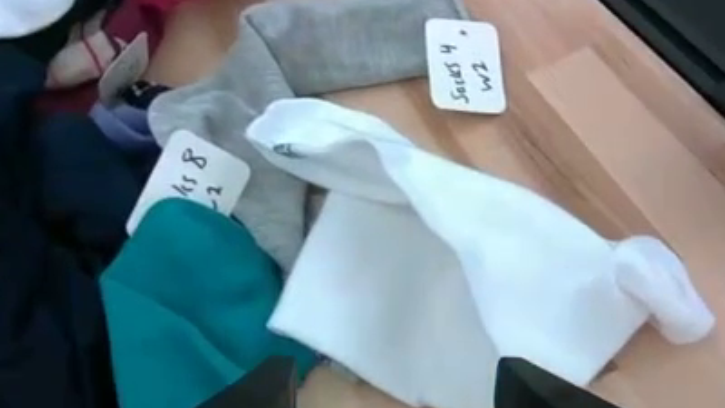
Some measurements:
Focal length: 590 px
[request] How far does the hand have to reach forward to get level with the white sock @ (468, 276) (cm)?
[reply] Still 7.3 cm.
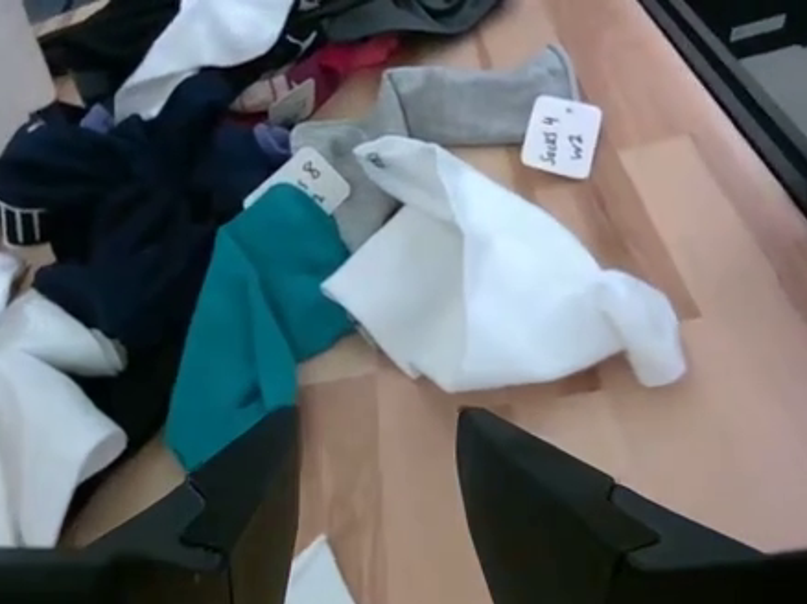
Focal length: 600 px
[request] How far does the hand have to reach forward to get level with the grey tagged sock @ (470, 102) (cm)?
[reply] Still 25.9 cm.
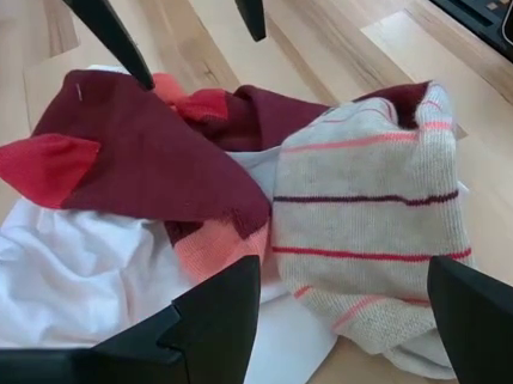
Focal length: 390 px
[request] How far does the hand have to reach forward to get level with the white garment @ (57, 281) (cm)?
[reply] Still 1.7 cm.
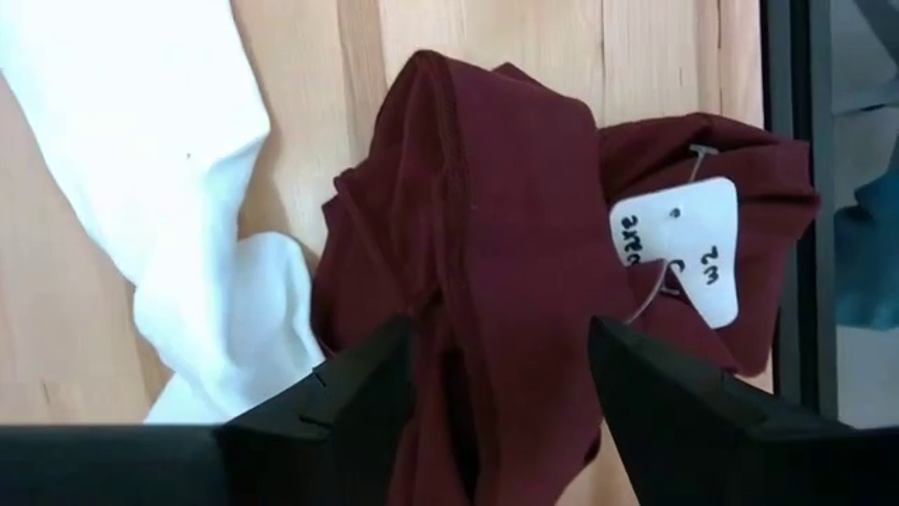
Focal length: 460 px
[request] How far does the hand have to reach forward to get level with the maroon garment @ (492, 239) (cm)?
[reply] Still 1.2 cm.
